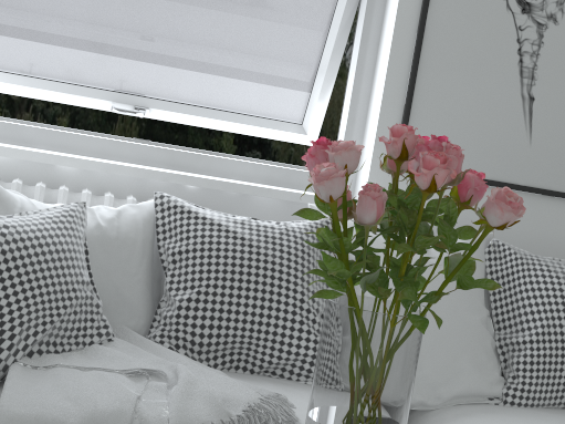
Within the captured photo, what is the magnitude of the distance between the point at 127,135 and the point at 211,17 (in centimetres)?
405

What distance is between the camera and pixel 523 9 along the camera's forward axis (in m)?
3.16

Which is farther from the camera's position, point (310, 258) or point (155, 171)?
point (155, 171)

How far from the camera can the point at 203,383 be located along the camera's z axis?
84.6 inches

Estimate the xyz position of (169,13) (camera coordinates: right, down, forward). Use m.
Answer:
(-0.37, -0.66, 3.31)

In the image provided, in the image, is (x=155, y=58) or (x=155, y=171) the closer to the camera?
(x=155, y=171)

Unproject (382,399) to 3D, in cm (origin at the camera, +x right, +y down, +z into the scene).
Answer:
(15, 29, 150)

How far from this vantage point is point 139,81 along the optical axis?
11.3ft

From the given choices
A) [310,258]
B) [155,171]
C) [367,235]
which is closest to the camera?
[367,235]

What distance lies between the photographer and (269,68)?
3.46m

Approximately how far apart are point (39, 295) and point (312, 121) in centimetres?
158

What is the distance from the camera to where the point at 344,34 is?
338cm

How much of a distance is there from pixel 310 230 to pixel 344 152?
124 centimetres

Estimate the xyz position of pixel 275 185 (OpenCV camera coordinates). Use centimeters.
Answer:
(-2, -9, 321)

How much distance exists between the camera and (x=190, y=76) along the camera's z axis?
345cm

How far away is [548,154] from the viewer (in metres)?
3.23

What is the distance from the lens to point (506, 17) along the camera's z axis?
3.16 metres

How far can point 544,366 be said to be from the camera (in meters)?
2.63

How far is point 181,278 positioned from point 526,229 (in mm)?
1289

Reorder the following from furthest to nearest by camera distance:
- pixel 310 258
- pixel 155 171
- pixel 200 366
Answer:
pixel 155 171 → pixel 310 258 → pixel 200 366

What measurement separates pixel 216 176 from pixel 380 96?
0.59 meters

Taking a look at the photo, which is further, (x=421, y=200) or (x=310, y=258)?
(x=310, y=258)

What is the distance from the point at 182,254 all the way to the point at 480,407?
891 millimetres
